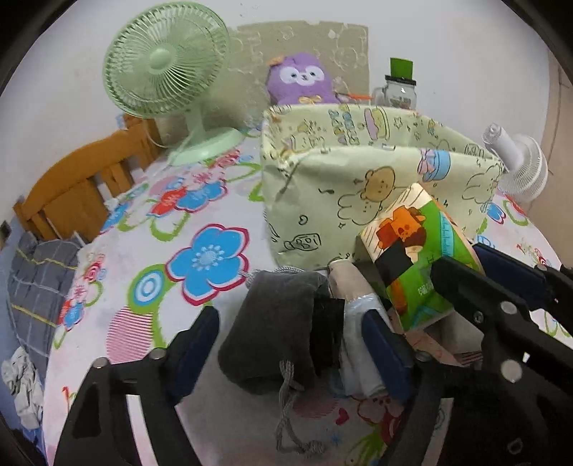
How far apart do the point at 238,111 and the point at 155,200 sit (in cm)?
33.3

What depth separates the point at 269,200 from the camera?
119mm

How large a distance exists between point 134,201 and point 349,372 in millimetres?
378

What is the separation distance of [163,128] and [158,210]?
366mm

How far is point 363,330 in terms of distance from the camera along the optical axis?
103 millimetres

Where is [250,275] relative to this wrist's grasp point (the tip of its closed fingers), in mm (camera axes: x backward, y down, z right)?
(-48, -15, -31)

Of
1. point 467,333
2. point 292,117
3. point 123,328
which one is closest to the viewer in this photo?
point 467,333

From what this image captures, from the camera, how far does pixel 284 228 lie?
130mm

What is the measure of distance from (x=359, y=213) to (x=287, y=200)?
0.147ft

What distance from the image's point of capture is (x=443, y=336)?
118 millimetres

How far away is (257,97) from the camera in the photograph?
1.450 ft

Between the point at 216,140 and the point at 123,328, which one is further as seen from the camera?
the point at 216,140

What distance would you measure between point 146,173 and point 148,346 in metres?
0.388

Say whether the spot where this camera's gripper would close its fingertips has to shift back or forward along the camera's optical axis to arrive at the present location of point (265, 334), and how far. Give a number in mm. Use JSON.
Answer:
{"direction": "back", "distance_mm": 29}

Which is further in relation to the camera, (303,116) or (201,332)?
(303,116)

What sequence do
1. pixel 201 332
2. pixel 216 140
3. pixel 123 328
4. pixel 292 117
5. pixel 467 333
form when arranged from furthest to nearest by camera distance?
pixel 216 140 → pixel 292 117 → pixel 123 328 → pixel 467 333 → pixel 201 332

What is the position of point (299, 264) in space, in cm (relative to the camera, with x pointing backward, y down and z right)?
(-16.1, 1.0, 0.7)

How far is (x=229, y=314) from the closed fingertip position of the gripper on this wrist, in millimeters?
52

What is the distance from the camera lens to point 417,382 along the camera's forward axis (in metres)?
0.055

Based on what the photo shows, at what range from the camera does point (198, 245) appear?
20.9cm

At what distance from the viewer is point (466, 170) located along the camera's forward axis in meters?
0.106

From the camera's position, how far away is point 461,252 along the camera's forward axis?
84mm

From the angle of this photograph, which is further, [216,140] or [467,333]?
[216,140]

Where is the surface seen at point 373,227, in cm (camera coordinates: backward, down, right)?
(-12.9, -1.4, 5.2)

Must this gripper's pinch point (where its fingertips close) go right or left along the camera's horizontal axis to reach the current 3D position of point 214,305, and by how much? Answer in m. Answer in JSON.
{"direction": "left", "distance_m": 0.058}

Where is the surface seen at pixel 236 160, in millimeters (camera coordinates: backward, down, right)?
(-347, -155, -89)

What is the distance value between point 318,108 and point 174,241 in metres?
0.215
